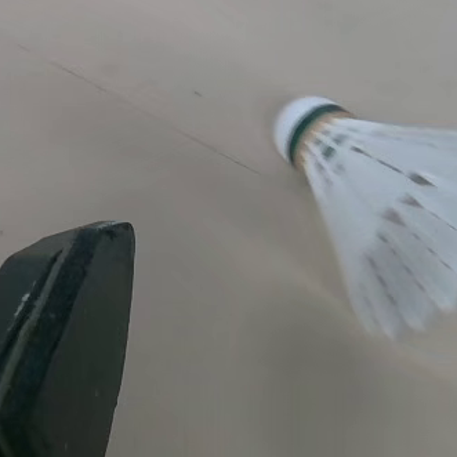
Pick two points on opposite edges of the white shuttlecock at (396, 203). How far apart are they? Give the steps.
Physical size: about 6.1 cm
Endpoints: (370, 330), (413, 127)
Size in pixels = sqrt((413 - 370)^2 + (330 - 127)^2) = 208 px
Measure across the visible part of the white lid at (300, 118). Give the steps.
Physical size: about 2.3 cm
Endpoints: (276, 146), (320, 97)
Size in pixels = sqrt((320 - 276)^2 + (146 - 97)^2) = 66 px
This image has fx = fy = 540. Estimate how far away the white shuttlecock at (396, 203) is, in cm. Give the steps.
Depth = focal length * physical size / size in pixels = 540 * 6.1 / 208 = 15.8 cm
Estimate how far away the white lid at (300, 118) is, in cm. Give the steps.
Depth = focal length * physical size / size in pixels = 540 * 2.3 / 66 = 18.8 cm
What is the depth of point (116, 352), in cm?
8.4
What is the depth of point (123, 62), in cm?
21.1
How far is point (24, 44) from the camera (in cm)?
20.8
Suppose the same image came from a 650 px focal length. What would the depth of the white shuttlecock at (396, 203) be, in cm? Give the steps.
Depth = focal length * physical size / size in pixels = 650 * 6.1 / 208 = 19.1 cm
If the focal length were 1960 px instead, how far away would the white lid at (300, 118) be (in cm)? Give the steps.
Depth = focal length * physical size / size in pixels = 1960 * 2.3 / 66 = 68.3 cm
